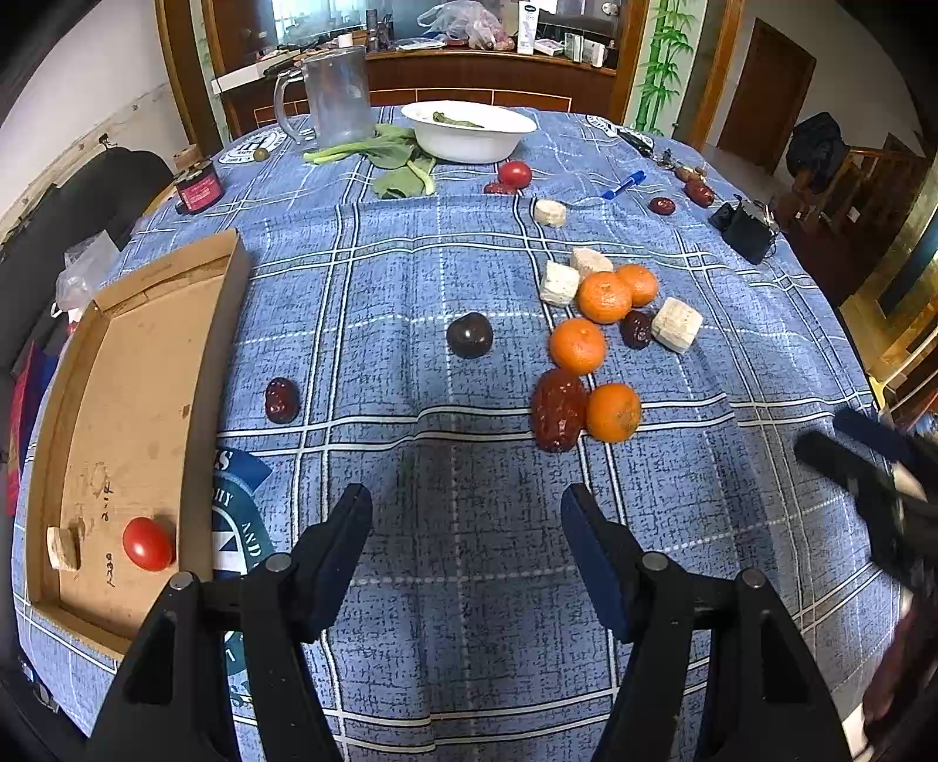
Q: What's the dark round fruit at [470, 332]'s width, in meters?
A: 0.026m
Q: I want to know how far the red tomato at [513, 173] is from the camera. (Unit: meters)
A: 0.302m
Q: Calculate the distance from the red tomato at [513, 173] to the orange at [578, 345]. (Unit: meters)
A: 0.218m
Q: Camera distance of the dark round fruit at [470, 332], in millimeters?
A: 202mm
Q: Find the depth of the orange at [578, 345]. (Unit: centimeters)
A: 19.3cm
